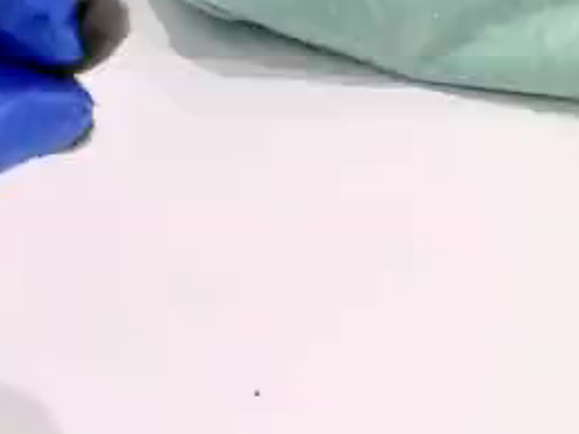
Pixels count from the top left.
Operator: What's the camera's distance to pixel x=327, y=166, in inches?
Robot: Looks like 7.8 inches.
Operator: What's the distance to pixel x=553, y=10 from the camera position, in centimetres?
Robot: Estimated at 21.0 centimetres.
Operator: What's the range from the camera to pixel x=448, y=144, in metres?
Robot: About 0.203 metres.
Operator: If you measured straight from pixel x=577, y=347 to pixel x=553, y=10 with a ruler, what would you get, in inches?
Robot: ~3.4 inches
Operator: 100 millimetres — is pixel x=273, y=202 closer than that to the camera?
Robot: no
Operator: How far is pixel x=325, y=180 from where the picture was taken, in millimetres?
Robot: It's 194 millimetres away.
